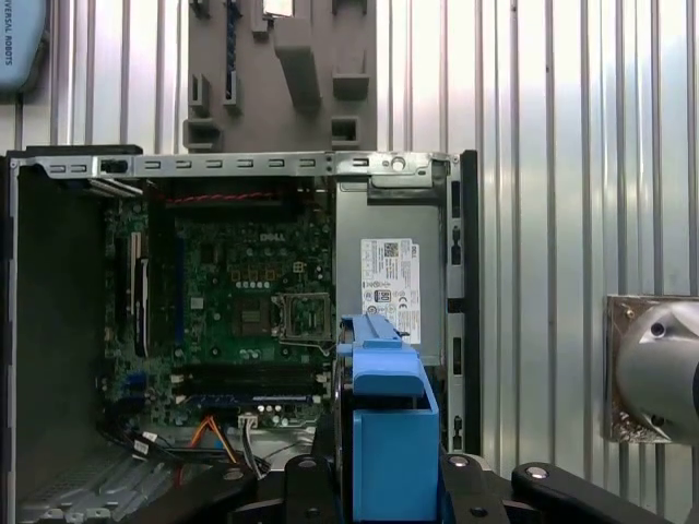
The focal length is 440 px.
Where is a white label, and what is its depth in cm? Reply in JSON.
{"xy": [389, 259], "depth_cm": 32.0}
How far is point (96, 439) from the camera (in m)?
0.44
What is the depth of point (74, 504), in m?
0.33
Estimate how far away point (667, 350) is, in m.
0.41
